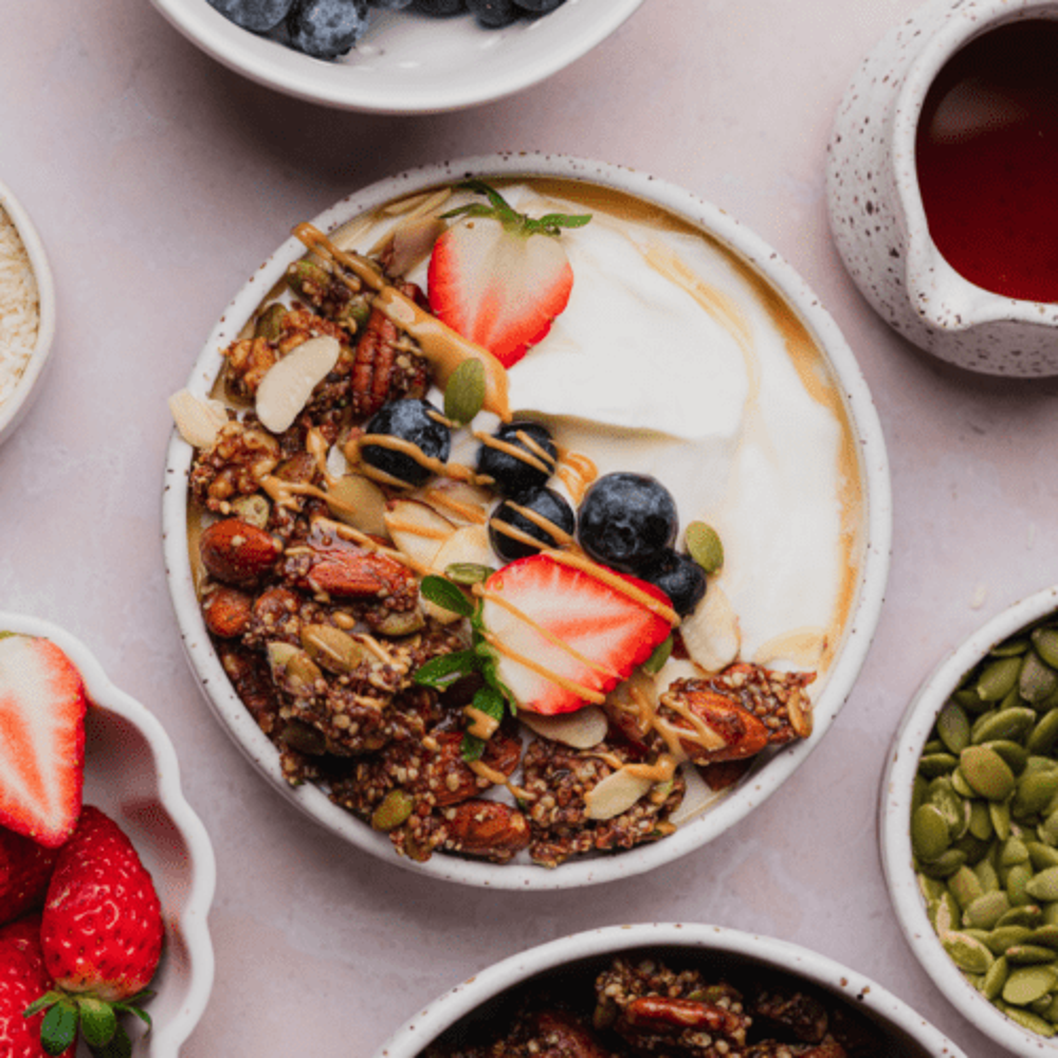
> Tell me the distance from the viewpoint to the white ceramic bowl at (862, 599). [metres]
0.391 metres
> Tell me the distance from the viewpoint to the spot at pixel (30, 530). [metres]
0.405 metres
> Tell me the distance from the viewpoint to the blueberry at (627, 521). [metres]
0.372 metres
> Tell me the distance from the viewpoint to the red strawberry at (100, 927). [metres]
0.357 metres
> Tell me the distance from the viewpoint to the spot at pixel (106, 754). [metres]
0.373 metres
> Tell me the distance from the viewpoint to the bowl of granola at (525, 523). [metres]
0.378 metres
